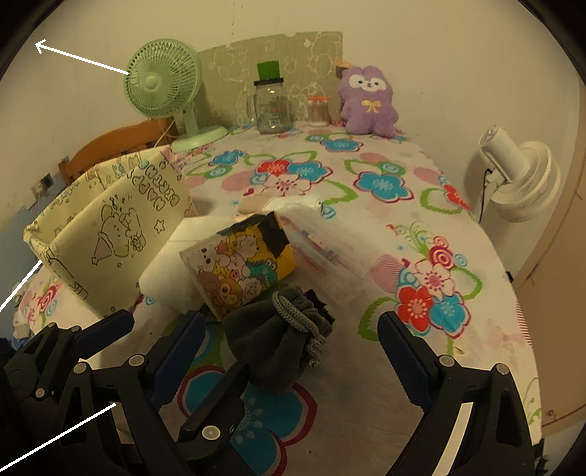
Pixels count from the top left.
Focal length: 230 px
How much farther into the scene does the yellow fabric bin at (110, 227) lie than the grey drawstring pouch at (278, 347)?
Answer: 22 millimetres
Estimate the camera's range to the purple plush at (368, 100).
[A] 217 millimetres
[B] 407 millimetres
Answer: B
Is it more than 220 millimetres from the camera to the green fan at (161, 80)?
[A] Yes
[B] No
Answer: A
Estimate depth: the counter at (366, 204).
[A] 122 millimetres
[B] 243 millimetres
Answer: B
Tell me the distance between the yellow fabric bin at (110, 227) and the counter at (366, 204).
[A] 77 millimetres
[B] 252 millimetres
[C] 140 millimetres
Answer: B
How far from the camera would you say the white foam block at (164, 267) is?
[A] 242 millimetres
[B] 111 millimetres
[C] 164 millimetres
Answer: C
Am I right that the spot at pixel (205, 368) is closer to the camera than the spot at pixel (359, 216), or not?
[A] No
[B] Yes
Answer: B
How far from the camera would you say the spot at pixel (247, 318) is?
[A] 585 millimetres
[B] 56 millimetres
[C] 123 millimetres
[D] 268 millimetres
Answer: C
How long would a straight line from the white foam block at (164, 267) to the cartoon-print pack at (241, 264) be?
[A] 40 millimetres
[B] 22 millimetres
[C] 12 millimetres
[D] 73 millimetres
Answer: D
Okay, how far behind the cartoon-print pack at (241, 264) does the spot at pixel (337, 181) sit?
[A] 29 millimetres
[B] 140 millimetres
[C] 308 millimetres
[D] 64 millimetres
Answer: B
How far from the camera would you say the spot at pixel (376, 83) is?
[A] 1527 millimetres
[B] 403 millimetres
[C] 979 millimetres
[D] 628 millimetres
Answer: B
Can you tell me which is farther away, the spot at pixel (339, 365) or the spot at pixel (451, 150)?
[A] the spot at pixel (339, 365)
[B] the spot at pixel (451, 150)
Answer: B
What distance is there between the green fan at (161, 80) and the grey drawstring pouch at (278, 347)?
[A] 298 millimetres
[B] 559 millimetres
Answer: B
